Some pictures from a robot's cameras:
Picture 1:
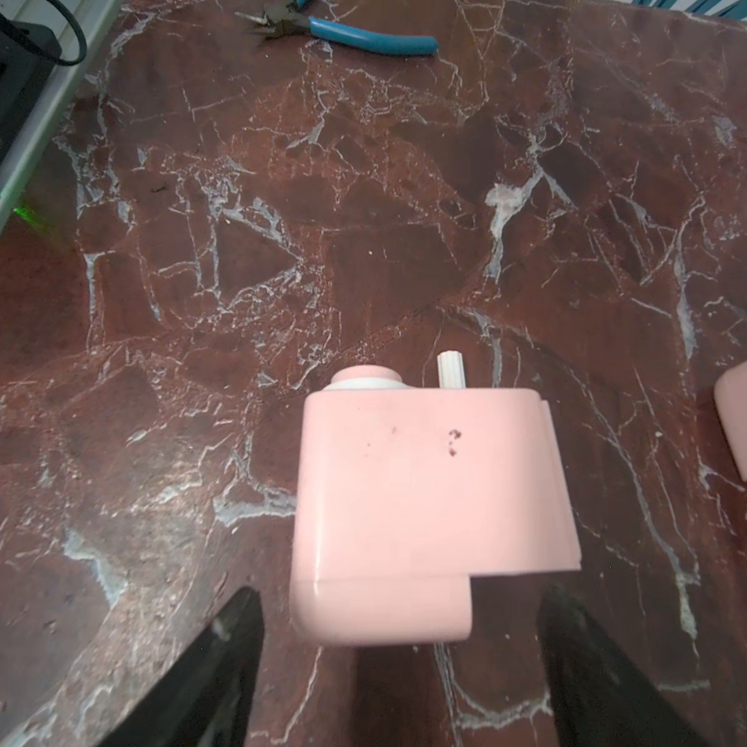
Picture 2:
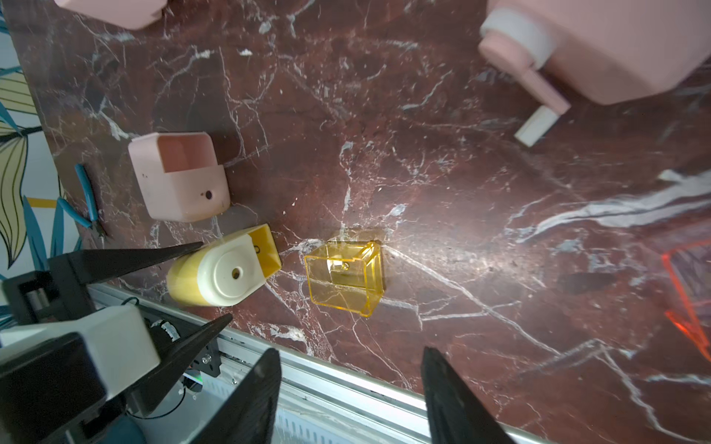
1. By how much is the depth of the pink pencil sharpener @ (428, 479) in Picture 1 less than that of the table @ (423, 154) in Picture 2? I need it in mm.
66
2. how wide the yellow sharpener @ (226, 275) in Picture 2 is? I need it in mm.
51
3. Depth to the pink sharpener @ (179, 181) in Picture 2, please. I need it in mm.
224
